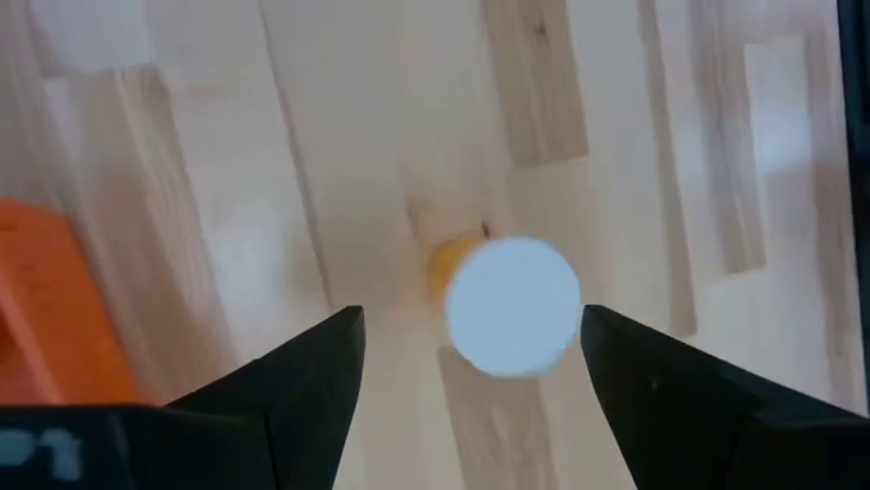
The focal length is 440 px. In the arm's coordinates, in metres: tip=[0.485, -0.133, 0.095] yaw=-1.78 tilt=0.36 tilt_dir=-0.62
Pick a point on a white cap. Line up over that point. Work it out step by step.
White cap: pixel (515, 306)
Going straight down, the gripper lands at: (457, 308)
Offset right in the image ≈ 0.018 m
Offset up in the image ≈ 0.000 m
Image right, in the arm's axes = (cos(yaw), sin(yaw)) = (cos(-1.78), sin(-1.78)) = (-0.208, -0.978)
Image up, in the arm's axes = (-sin(yaw), cos(yaw)) = (0.978, -0.208)
Move = offset right × image right + offset up × image up = 0.018 × (-0.208, -0.978) + 0.000 × (0.978, -0.208) = (-0.004, -0.018) m
Target = tip + move = (0.485, -0.133) + (-0.004, -0.018) = (0.481, -0.151) m
Length of the move = √((-0.004)² + (-0.018)²) = 0.018 m
Lined up before moving (within 0.02 m)? 0.018 < 0.02, so yes
